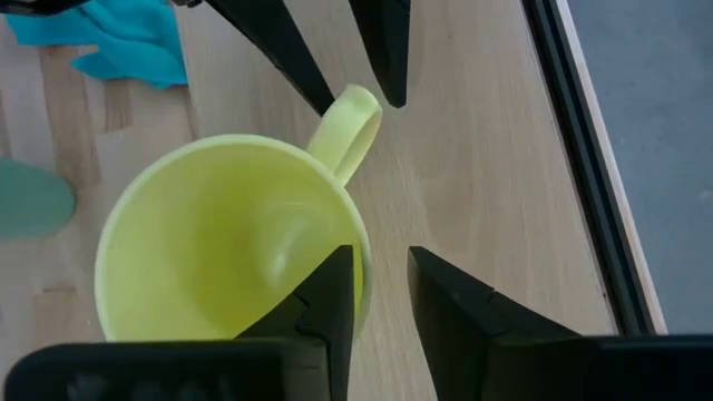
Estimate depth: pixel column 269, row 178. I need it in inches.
5.6 inches.

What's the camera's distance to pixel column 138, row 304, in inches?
4.5 inches.

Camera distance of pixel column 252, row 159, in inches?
4.9 inches.

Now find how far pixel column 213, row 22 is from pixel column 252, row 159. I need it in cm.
13.6 centimetres.

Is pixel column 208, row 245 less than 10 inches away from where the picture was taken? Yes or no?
Yes.

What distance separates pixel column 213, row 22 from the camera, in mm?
213 millimetres.

